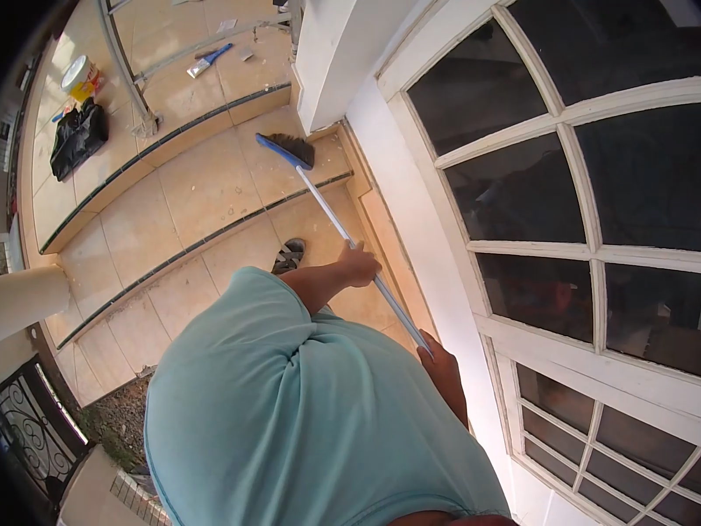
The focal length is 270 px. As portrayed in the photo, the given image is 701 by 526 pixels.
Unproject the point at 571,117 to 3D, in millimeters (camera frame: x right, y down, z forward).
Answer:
(284, -201, 227)

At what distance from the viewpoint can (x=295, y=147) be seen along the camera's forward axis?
40.00 inches

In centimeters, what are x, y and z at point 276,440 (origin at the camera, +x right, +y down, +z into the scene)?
(-4.1, 9.1, 11.5)

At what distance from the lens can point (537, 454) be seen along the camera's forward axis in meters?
0.65

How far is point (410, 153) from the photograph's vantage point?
0.63 m

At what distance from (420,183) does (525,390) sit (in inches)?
86.81

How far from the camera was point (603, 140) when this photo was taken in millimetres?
281

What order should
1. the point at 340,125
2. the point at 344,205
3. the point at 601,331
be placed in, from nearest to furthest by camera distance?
1. the point at 601,331
2. the point at 340,125
3. the point at 344,205

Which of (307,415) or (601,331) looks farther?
(601,331)

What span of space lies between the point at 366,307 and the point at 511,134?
1187 millimetres

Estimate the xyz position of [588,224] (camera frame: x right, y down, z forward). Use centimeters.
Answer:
(34.3, -6.2, 27.7)

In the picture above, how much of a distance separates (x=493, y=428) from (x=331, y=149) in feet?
4.65

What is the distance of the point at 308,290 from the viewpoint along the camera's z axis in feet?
1.38

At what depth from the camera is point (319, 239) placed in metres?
1.30

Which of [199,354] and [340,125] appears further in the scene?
[340,125]

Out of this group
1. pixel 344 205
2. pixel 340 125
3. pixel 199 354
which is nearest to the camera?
pixel 199 354

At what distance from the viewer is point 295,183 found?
1.06 metres

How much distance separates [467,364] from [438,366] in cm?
57.9

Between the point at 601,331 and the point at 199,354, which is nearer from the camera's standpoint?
the point at 199,354

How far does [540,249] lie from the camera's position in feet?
1.30

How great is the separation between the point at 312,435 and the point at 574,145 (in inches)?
17.22

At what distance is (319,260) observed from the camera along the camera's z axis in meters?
1.29

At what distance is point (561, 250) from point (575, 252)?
0.03m
